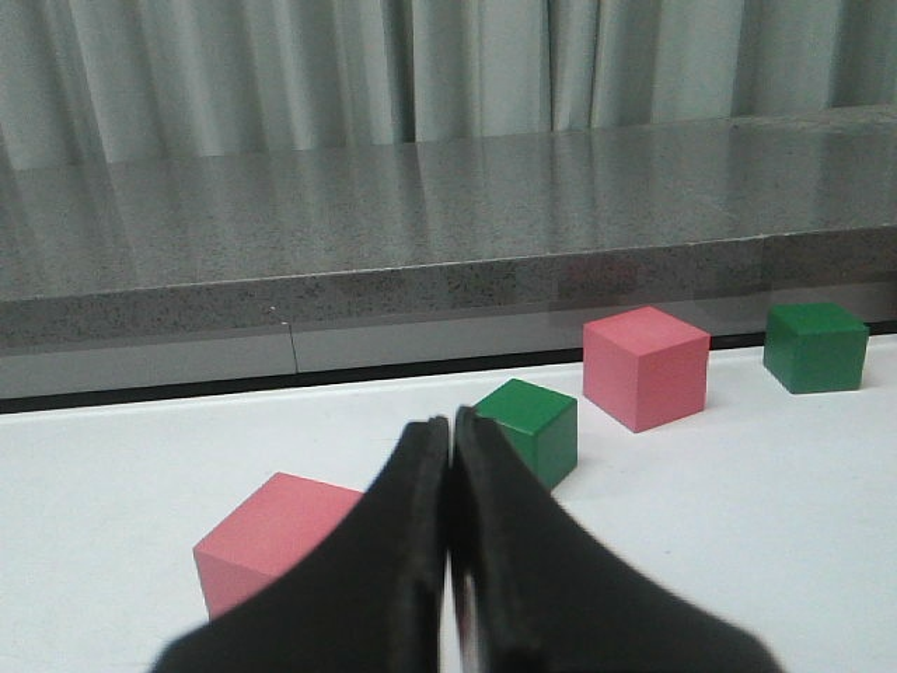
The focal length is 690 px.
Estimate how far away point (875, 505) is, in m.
0.384
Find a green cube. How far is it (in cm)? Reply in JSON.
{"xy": [815, 351], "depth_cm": 48.1}
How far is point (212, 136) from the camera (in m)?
1.091
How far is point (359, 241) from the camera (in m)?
0.597
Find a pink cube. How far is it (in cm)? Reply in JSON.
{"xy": [642, 356], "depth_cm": 44.3}
